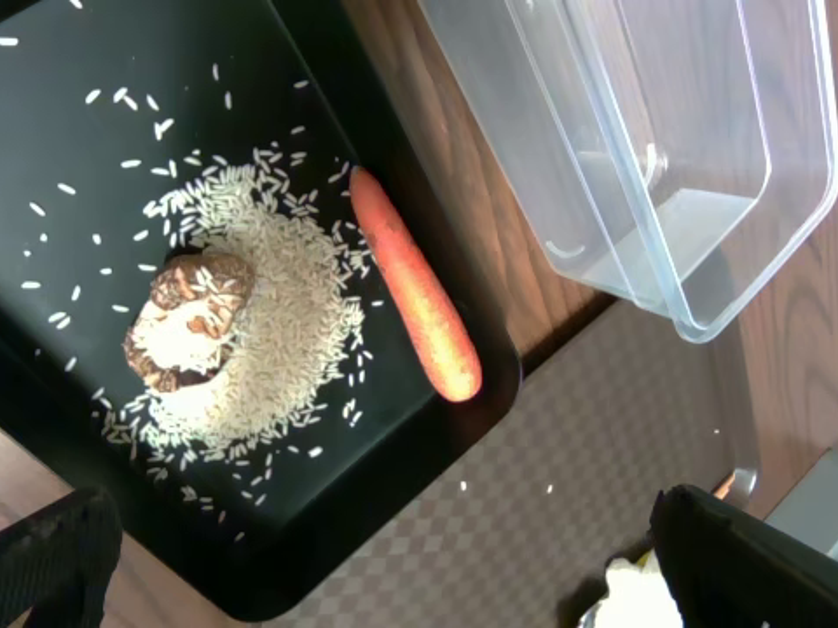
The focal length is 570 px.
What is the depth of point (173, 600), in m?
0.288
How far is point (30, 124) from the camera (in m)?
0.207
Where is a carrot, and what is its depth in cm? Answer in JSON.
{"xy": [433, 325], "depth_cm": 28.8}
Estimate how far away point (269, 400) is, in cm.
27.9
